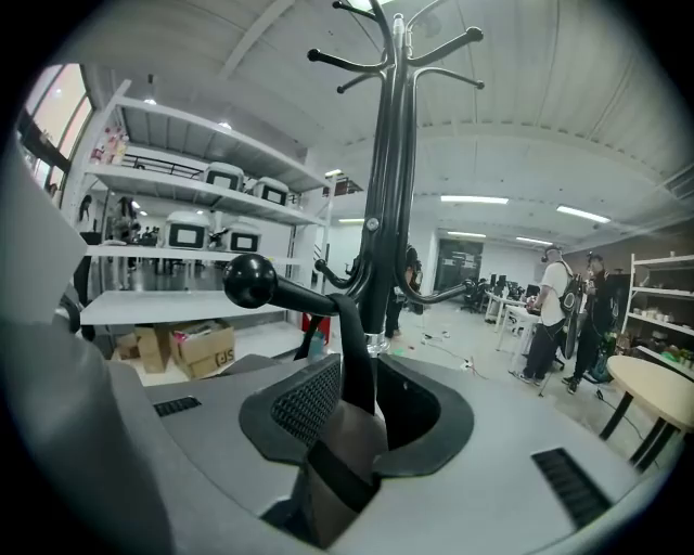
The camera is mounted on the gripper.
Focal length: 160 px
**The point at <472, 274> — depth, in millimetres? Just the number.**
4185

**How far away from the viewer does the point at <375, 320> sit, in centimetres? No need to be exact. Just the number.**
17

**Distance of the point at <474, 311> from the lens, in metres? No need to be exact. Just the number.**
4.38

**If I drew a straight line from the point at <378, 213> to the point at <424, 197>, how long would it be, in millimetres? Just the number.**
4088

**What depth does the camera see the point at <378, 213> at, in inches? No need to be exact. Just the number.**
7

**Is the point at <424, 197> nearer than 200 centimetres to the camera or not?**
No.

